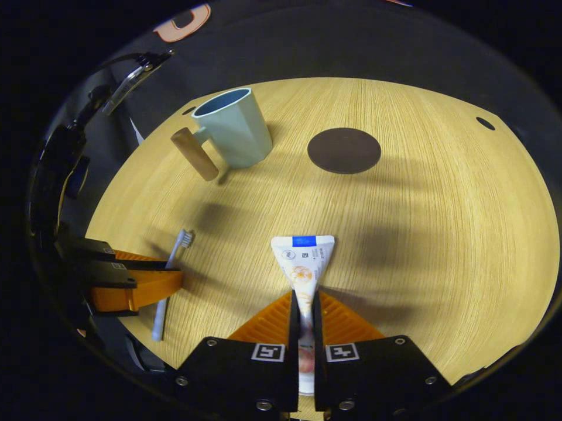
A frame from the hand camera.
Query: What is the distance between the camera and the point at x=360, y=100? (in cm)
Result: Close to 28.2 centimetres.
Query: Answer this for the image: the point at x=320, y=313 closer to the camera than the point at x=278, y=291?
Result: Yes
Query: depth of the point at x=253, y=266
(in cm)
Result: Maybe 17.0 centimetres.
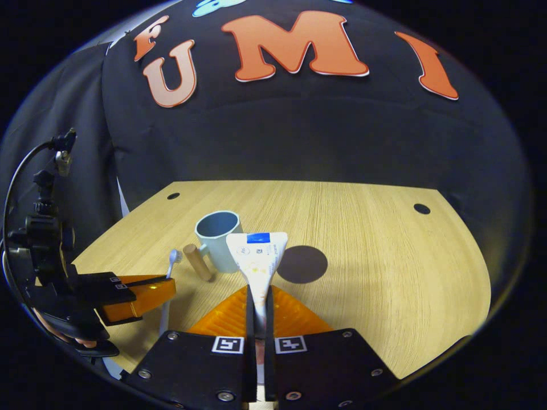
Query: What is the distance between the camera and the point at x=301, y=336? (in cm)
Result: Close to 6.6 centimetres.
Query: Answer this for the image: the point at x=208, y=183 closer to the camera than the point at x=339, y=245?
Result: No
Query: depth of the point at x=270, y=144
(in cm)
Result: Maybe 53.6 centimetres.
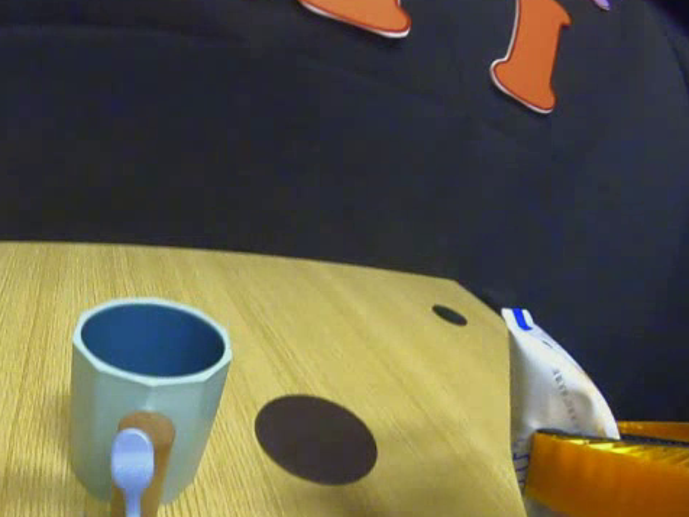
Query: What is the distance between the camera and the point at x=209, y=64? (in cm)
Result: Close to 49.9 centimetres.
Query: Answer this for the image: the point at x=436, y=71 closer to the camera than the point at x=407, y=262?
Result: Yes
Query: depth of the point at x=439, y=212
(in cm)
Result: Maybe 75.6 centimetres.
